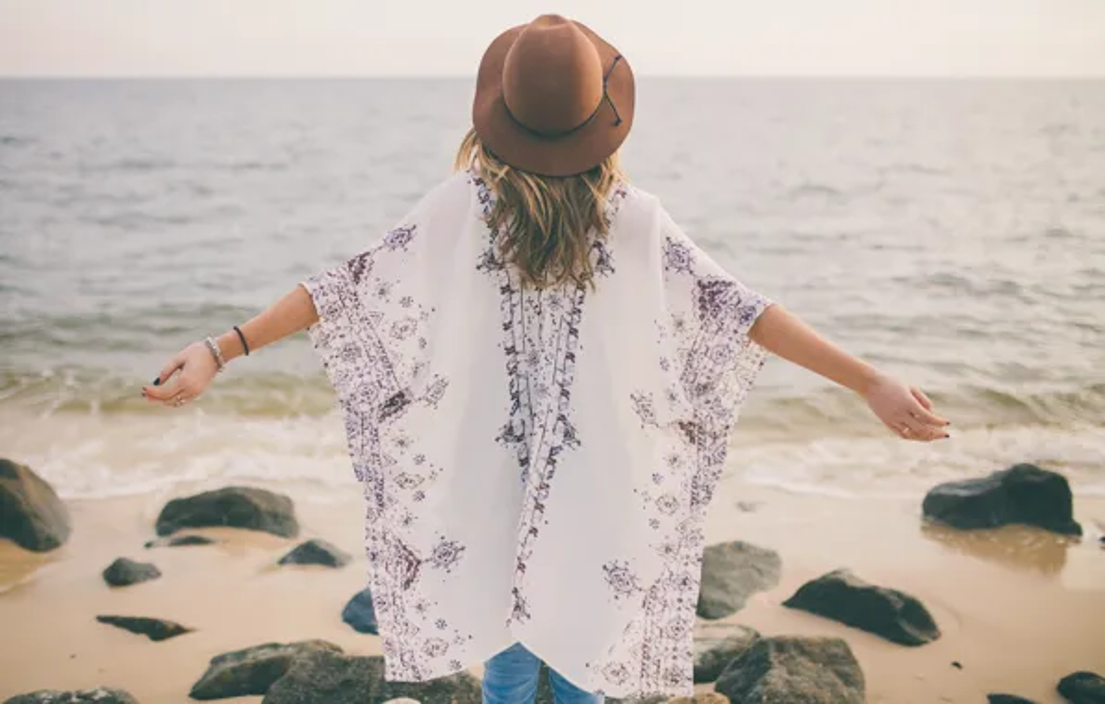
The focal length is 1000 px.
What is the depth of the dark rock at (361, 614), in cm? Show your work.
Endpoints: (364, 587), (364, 633)
Real size ≈ 20.4 cm
Apparent size = 633 - 587 = 46 px
Depth = focal length · real size / apparent size = 1000 · 20.4 / 46 = 443.5 cm
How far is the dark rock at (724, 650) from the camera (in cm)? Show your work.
Endpoints: (693, 637), (759, 637)
Real size ≈ 25.9 cm
Apparent size = 759 - 693 = 66 px
Depth = focal length · real size / apparent size = 1000 · 25.9 / 66 = 392.4 cm
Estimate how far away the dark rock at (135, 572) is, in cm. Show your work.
Endpoints: (102, 577), (155, 565)
Real size ≈ 25.8 cm
Apparent size = √((155 - 102)² + (577 - 565)²) = 54 px
Depth = focal length · real size / apparent size = 1000 · 25.8 / 54 = 477.8 cm
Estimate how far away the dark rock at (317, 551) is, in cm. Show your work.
Endpoints: (281, 556), (349, 560)
Real size ≈ 34.3 cm
Apparent size = √((349 - 281)² + (560 - 556)²) = 68 px
Depth = focal length · real size / apparent size = 1000 · 34.3 / 68 = 504.4 cm
